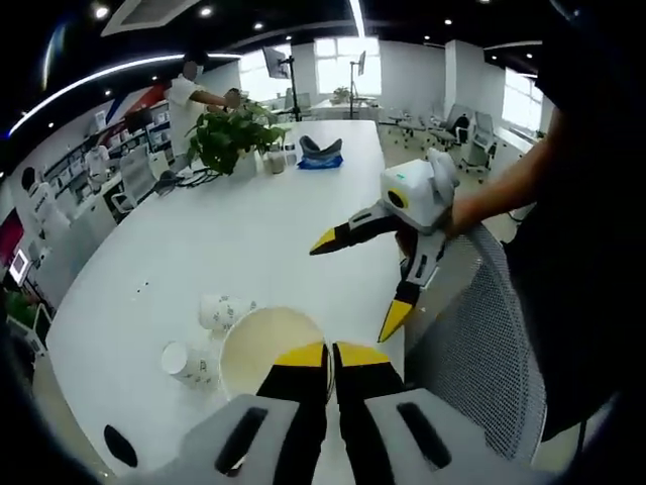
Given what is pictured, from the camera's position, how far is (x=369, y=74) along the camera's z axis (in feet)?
12.57

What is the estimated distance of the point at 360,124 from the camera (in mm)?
1496

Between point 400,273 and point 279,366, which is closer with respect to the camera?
point 279,366

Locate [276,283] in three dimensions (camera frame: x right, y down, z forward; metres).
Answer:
(-0.100, 0.080, 0.401)

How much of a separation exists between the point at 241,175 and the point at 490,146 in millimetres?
2967

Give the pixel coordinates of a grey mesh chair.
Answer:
(485,344)

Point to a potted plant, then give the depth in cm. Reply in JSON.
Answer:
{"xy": [234, 133], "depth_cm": 63.4}

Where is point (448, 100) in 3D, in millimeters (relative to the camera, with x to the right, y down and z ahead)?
(2746, -3199, 3477)

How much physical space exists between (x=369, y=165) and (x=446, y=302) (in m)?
0.65

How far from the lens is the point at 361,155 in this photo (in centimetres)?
91.3

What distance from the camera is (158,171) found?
2.15m

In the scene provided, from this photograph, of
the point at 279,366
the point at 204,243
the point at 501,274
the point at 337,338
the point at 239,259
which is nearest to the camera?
the point at 279,366

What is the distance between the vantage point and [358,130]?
52.14 inches

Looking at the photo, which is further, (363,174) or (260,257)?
(363,174)

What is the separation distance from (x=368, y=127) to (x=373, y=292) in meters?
1.42

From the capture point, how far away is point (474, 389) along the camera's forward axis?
0.564 ft

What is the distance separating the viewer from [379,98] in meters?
4.15

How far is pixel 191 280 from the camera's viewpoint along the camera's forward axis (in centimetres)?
41.0

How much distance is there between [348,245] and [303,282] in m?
0.15
